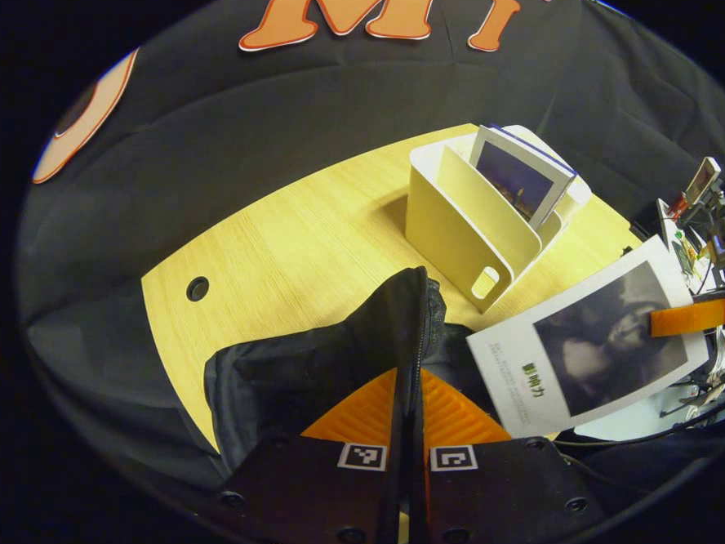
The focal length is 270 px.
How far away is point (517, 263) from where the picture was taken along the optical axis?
1.244 ft

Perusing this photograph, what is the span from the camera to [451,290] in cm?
42.9

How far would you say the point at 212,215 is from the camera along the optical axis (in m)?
0.524

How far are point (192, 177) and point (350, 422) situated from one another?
0.533 metres

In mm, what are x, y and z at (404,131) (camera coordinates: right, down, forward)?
(102, -454, 635)

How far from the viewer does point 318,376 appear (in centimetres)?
32.0

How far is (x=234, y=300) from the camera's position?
17.66 inches

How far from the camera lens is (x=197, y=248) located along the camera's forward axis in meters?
0.525

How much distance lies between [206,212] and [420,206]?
46.3cm

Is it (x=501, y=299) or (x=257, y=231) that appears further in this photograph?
(x=257, y=231)

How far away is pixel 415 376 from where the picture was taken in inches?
4.74

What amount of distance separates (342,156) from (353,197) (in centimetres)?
15.6

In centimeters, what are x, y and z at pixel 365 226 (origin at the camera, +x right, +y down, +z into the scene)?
(0.4, -10.4, 52.1)

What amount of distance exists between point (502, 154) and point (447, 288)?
27.2 cm

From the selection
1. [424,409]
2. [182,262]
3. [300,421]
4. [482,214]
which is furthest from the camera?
[182,262]

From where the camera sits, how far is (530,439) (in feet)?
0.190

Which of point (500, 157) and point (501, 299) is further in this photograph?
point (501, 299)

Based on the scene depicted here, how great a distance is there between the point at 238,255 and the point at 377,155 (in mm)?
465

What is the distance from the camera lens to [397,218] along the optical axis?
0.529m

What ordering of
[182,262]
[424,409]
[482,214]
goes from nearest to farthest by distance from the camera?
[424,409] < [482,214] < [182,262]

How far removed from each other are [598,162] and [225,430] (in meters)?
1.452

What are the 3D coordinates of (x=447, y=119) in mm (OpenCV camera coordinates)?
(244, -547, 657)

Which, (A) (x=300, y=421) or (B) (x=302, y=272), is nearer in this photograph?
(A) (x=300, y=421)
